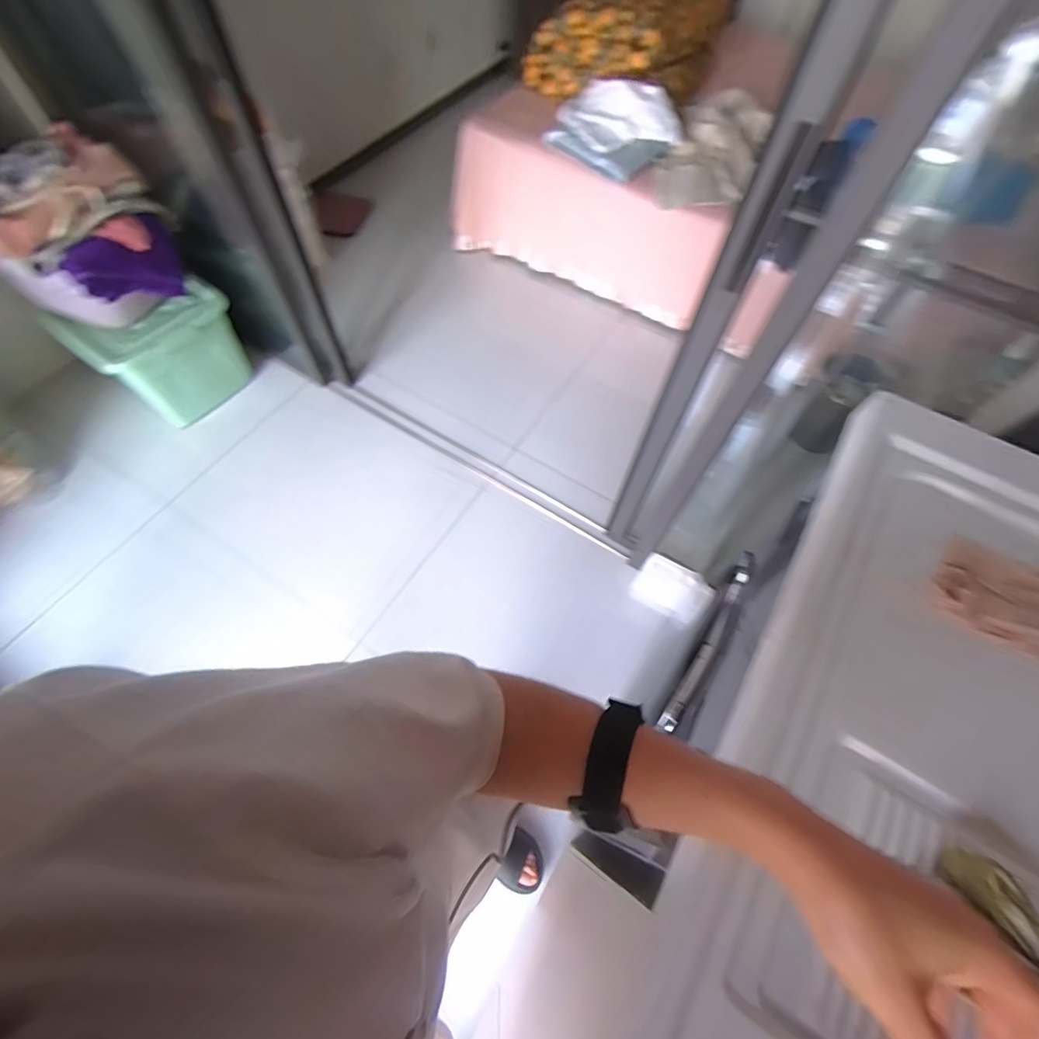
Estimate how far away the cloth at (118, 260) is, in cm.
137.9
